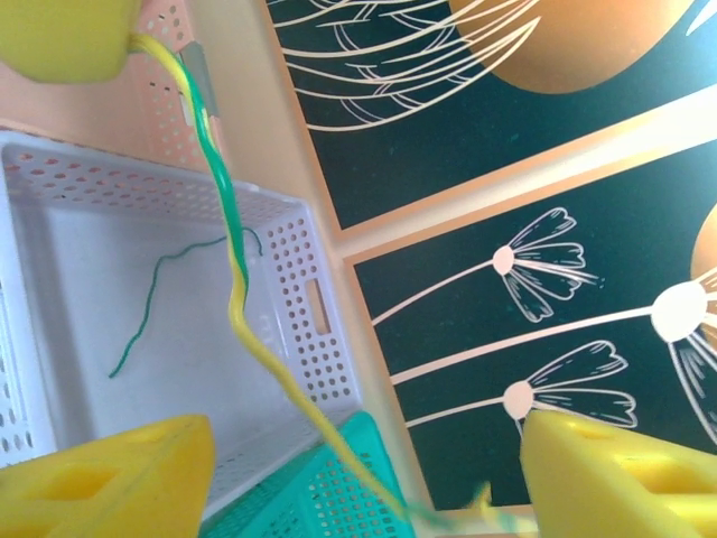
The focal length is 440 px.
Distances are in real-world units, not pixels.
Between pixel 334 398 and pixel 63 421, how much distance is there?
0.920 ft

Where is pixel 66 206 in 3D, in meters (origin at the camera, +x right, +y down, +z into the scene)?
(-0.228, -0.052, 0.343)

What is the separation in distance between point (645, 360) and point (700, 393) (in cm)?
5.2

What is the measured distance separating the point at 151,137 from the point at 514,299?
1.336 feet

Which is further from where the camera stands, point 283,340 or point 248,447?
point 283,340

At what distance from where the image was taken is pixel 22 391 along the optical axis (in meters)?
0.22

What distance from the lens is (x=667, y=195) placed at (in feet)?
1.29

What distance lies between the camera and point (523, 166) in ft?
1.44

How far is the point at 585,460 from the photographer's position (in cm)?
6.9

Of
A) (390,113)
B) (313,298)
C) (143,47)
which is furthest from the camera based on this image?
(313,298)

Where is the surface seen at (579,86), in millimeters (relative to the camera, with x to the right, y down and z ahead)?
(207, -174, 410)

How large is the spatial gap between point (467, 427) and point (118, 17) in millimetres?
503

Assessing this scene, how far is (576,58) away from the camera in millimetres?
408

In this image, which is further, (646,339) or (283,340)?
(283,340)

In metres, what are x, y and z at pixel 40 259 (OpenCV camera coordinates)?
(-0.233, -0.010, 0.322)

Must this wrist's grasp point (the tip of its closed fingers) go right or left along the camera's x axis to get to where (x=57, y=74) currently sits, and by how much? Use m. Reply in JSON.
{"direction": "left", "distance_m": 0.051}

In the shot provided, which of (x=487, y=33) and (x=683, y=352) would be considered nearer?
(x=683, y=352)

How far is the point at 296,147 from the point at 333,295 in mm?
185

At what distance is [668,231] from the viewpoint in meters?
0.40

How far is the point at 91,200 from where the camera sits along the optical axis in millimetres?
347

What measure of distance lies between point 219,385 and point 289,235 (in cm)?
19.4

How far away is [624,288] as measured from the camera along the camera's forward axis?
1.362ft

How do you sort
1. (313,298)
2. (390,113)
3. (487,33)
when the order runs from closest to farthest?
(487,33) → (390,113) → (313,298)

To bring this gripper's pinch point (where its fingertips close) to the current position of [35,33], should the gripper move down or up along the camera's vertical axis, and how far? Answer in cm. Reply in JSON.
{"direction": "up", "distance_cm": 6.9}

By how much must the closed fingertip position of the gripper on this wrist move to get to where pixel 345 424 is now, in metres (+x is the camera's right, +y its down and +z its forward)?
(-0.014, 0.112, 0.338)

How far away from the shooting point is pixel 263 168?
21.95 inches

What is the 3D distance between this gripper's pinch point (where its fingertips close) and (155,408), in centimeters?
33.2
